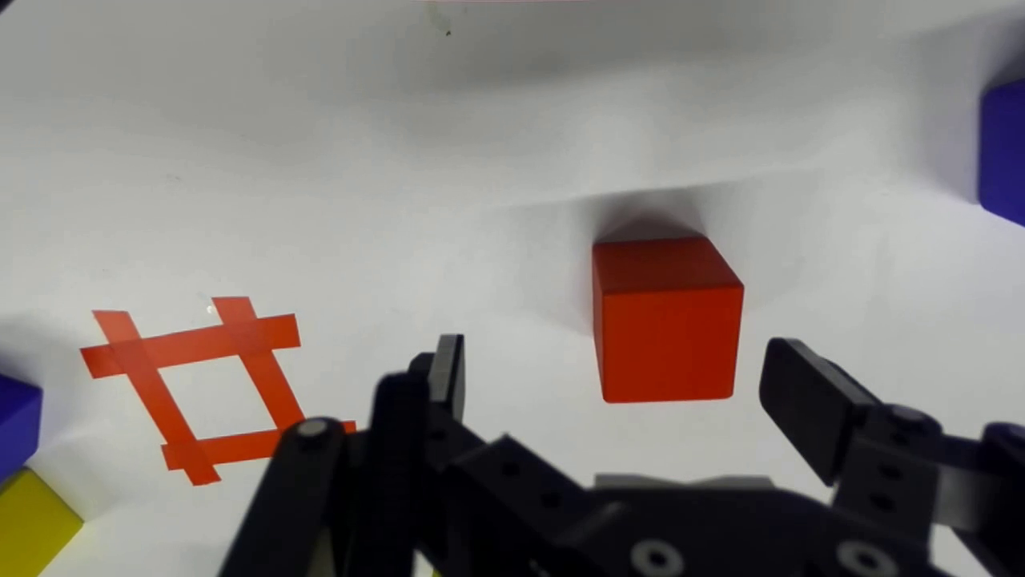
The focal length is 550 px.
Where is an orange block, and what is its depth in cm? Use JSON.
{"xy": [671, 344], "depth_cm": 20.3}
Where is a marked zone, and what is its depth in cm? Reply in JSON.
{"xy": [191, 346], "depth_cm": 27.7}
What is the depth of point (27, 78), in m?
0.223
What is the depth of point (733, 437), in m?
0.282
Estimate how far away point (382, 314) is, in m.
0.263
